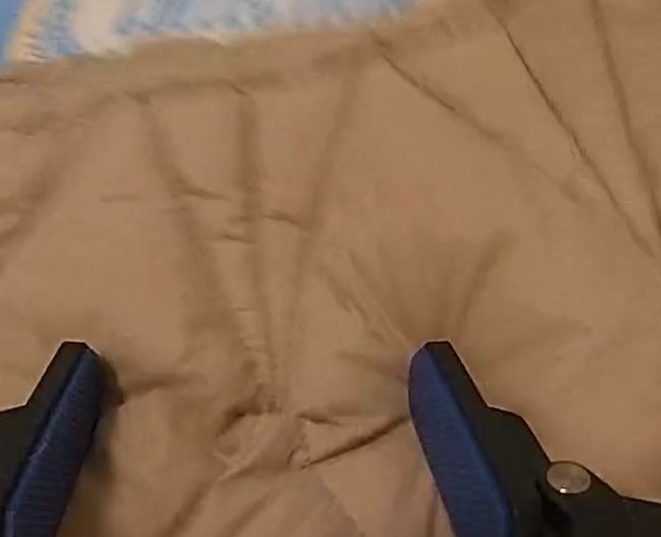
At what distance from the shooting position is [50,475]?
0.277 feet

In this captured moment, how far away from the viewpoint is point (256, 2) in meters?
0.303

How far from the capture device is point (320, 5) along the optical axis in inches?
11.48

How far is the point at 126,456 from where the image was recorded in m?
0.104

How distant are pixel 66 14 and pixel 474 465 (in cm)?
35.9

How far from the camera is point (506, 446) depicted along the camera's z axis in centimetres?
8.7

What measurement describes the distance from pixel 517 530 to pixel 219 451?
55 mm

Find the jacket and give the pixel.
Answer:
[346,205]

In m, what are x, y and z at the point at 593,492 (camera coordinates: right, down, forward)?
(0.036, 0.031, 0.076)

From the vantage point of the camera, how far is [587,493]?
0.248 ft

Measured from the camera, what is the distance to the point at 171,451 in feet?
0.345

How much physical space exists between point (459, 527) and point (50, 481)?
2.43 inches

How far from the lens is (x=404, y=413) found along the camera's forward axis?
0.363ft

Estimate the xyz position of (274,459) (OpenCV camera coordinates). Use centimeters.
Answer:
(-0.9, 3.4, 10.6)
